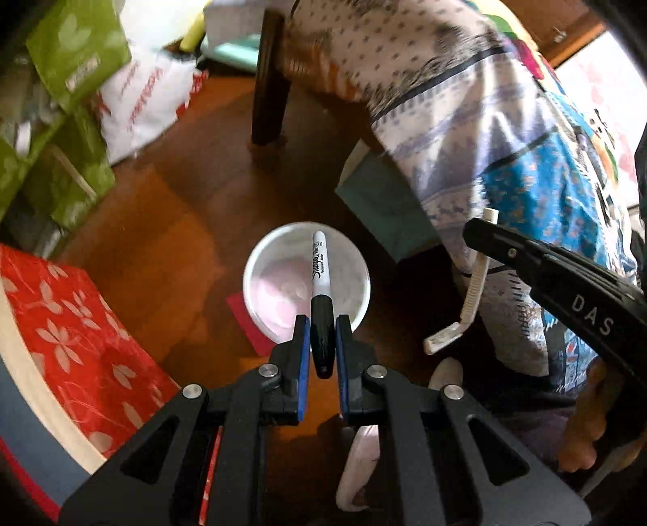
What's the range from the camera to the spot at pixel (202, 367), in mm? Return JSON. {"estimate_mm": 444}
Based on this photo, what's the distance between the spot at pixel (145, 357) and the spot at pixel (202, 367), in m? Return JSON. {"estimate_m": 0.130}
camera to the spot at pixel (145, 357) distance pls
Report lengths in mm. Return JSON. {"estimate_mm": 392}
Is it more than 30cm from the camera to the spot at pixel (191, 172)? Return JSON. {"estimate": true}
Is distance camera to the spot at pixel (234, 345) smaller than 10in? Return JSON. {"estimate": false}
